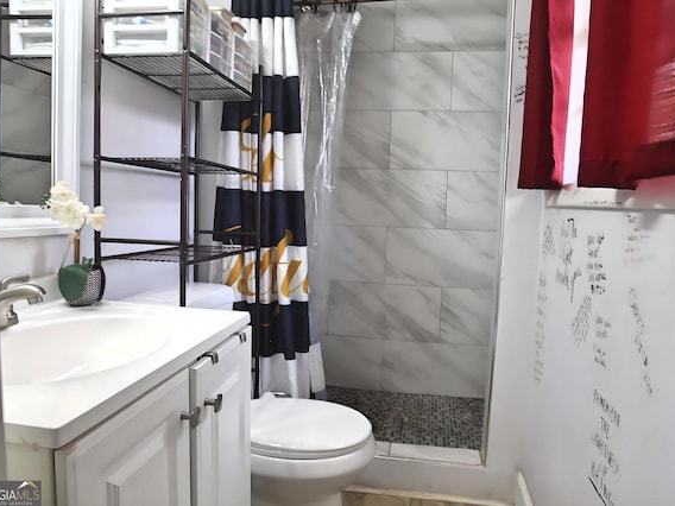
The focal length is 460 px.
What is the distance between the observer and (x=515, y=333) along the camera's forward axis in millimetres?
1741

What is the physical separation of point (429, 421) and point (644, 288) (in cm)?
162

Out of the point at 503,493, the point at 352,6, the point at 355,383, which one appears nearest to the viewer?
the point at 503,493

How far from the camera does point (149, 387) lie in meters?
0.77

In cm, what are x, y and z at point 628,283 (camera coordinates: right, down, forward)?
(58, 6, 91)

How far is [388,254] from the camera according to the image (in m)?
2.52

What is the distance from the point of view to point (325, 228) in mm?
2207

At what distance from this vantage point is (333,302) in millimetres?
2589

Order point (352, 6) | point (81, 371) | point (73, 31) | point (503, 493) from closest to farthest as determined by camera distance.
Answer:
point (81, 371)
point (73, 31)
point (503, 493)
point (352, 6)

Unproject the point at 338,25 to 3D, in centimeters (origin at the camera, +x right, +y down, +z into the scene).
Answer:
(0, -105, 213)

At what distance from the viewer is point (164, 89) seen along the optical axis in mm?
1760

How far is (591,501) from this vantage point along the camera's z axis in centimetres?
102

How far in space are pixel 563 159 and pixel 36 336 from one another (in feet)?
4.57

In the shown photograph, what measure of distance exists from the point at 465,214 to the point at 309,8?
1261 millimetres

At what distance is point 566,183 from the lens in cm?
129

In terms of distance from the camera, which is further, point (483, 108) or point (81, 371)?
point (483, 108)

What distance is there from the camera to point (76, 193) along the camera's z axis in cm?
135

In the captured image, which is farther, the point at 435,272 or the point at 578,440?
the point at 435,272

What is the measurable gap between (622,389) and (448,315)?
62.9 inches

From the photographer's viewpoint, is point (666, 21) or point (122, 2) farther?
point (122, 2)

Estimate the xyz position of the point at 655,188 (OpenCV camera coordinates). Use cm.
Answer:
(56, -11, 80)

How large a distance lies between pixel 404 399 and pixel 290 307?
0.96 m

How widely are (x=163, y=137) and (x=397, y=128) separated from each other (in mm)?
1218
